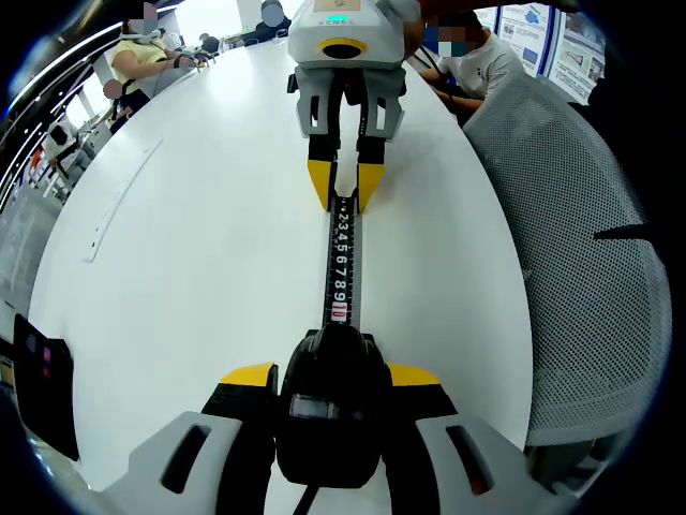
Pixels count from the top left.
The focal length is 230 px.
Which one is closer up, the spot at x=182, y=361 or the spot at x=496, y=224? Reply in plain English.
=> From the camera's viewpoint, the closer of the spot at x=182, y=361 and the spot at x=496, y=224 is the spot at x=182, y=361.
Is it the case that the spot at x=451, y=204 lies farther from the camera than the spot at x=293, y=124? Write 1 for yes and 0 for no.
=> 0
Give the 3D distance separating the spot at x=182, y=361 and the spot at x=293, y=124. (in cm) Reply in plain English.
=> A string stretched from the spot at x=182, y=361 to the spot at x=293, y=124 would measure 33.8 centimetres.
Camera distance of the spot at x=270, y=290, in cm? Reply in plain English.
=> Relative to the camera, the spot at x=270, y=290 sits at a depth of 18.6 centimetres.
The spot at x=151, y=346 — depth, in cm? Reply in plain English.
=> Along the camera's viewing axis, the spot at x=151, y=346 is 15.9 centimetres out.
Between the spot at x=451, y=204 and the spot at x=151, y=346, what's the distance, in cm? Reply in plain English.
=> Measured in 3D, the distance from the spot at x=451, y=204 to the spot at x=151, y=346 is 35.0 centimetres.
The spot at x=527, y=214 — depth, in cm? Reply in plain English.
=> The camera's distance to the spot at x=527, y=214 comes out to 19.8 centimetres.
